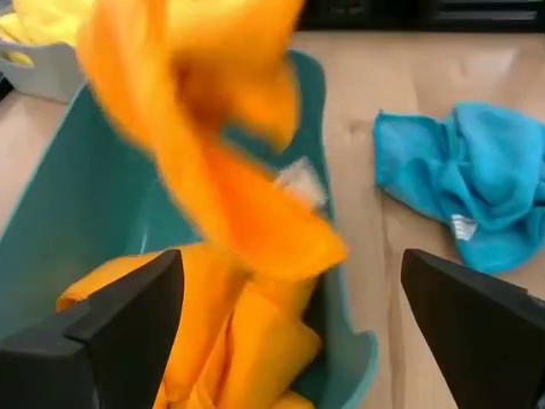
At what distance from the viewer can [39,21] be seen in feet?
1.450

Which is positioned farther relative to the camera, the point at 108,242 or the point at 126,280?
the point at 108,242

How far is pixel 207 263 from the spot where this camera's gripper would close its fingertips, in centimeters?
13.0

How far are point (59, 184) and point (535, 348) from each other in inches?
10.16

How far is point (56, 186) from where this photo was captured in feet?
0.767

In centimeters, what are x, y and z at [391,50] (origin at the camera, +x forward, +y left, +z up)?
(52.3, -16.6, 21.6)

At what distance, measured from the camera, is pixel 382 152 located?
38.0 centimetres

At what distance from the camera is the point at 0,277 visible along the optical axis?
0.183m

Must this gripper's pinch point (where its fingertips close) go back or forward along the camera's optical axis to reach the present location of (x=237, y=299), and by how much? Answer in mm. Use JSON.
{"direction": "forward", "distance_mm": 121}

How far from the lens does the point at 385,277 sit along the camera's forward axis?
0.980 feet

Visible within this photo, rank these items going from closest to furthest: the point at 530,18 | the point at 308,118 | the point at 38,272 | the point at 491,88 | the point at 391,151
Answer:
1. the point at 38,272
2. the point at 308,118
3. the point at 391,151
4. the point at 491,88
5. the point at 530,18

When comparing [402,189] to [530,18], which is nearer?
[402,189]

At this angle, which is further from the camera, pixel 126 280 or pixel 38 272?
pixel 38 272

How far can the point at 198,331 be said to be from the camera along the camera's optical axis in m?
0.215

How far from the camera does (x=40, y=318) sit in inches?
8.09

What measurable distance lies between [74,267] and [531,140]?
1.201 ft

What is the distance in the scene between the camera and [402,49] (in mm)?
524

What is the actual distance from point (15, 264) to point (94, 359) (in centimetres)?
17.4

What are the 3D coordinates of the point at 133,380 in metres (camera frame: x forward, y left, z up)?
(0.075, 0.029, -0.037)

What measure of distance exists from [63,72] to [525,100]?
55.7 centimetres

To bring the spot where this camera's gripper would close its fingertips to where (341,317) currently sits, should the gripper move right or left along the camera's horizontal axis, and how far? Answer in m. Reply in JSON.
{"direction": "right", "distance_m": 0.032}

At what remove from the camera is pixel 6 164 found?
409 millimetres

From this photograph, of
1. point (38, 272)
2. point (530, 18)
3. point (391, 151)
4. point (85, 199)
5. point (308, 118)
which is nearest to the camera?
point (38, 272)

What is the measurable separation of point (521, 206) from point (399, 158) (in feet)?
0.374

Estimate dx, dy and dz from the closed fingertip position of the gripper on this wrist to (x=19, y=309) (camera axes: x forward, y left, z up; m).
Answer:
(0.082, 0.143, -0.037)

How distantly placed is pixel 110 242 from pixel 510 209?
31.7 centimetres

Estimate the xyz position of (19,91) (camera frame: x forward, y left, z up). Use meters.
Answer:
(0.499, 0.355, 0.159)
